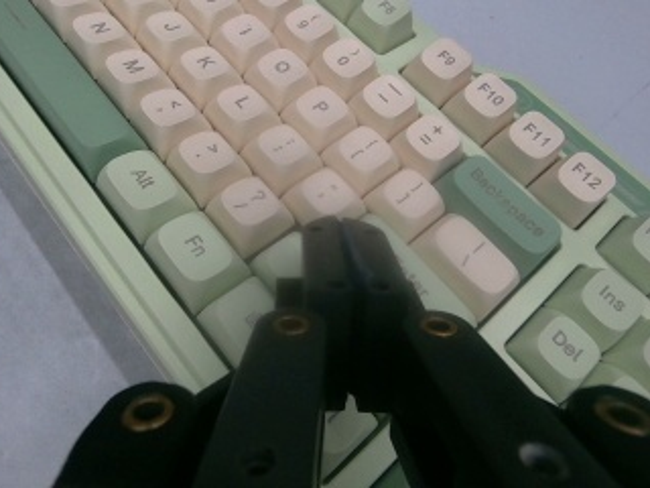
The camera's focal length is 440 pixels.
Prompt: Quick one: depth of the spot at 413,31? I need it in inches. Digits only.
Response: 6

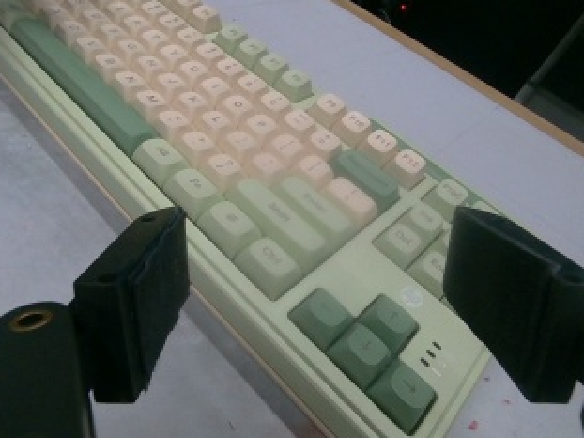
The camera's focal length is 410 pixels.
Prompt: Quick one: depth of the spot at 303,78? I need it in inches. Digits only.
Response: 10

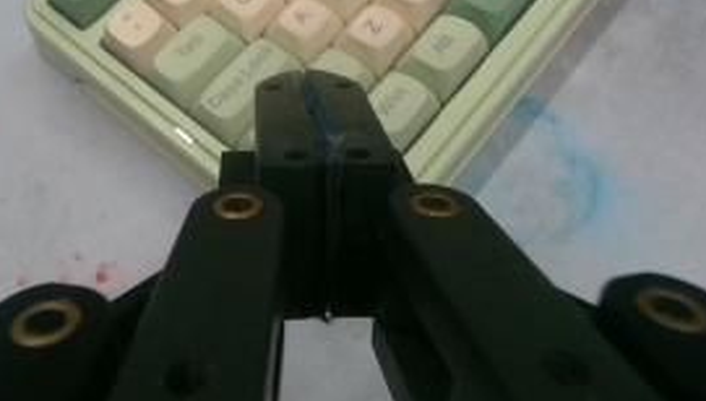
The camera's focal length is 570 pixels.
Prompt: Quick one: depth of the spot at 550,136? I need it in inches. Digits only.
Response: 7

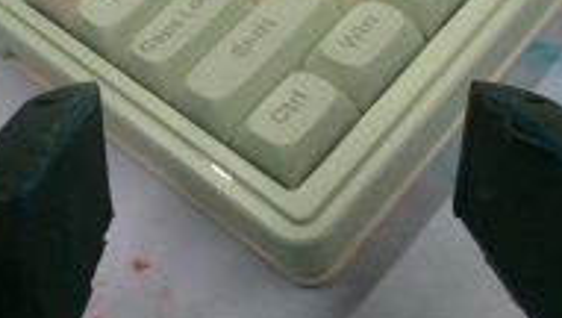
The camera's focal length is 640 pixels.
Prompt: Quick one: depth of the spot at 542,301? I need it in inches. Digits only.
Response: 3

